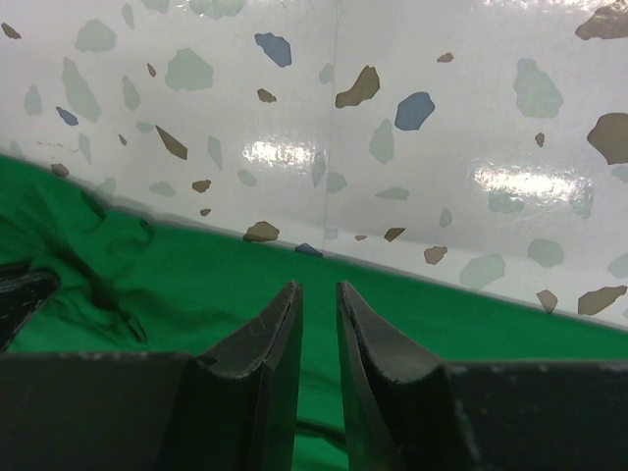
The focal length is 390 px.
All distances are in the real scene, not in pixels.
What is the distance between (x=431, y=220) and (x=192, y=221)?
115 millimetres

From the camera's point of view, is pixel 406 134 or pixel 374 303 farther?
pixel 374 303

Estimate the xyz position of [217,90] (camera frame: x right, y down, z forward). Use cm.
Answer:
(-4.3, -6.1, 15.7)

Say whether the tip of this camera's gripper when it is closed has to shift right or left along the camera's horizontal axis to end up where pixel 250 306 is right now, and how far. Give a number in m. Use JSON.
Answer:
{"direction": "left", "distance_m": 0.035}

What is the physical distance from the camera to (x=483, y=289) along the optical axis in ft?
0.573

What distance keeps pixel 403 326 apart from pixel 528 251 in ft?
0.214

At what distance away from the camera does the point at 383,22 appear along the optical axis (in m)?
0.131

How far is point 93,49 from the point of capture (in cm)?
16.0

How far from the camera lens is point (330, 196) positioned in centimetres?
16.9

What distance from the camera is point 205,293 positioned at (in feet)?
0.641

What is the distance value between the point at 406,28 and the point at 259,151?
0.243 ft

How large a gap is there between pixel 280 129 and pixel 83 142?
0.332ft

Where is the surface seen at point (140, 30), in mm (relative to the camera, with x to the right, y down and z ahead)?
(-72, -84, 151)

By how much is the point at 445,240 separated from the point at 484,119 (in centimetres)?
5.2

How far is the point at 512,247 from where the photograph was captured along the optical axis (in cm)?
16.1

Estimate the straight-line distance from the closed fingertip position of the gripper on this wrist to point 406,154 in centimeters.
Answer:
6.3

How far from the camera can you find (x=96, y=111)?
0.174 metres

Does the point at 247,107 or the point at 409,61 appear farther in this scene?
the point at 247,107

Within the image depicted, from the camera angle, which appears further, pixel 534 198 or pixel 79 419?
pixel 534 198

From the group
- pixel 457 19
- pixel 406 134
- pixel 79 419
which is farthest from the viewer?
pixel 406 134

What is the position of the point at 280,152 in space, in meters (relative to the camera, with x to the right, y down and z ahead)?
(-0.018, -0.038, 0.164)

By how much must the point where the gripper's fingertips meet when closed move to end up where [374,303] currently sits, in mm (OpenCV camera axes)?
(27, 12, 37)

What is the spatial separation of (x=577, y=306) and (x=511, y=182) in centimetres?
6.8

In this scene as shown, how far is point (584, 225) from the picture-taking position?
150 mm

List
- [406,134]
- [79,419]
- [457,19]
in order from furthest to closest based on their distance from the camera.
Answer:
[406,134] > [457,19] > [79,419]

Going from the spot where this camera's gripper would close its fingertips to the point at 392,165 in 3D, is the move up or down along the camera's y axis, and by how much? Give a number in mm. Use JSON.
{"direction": "up", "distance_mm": 49}

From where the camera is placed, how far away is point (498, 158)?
14.5 centimetres
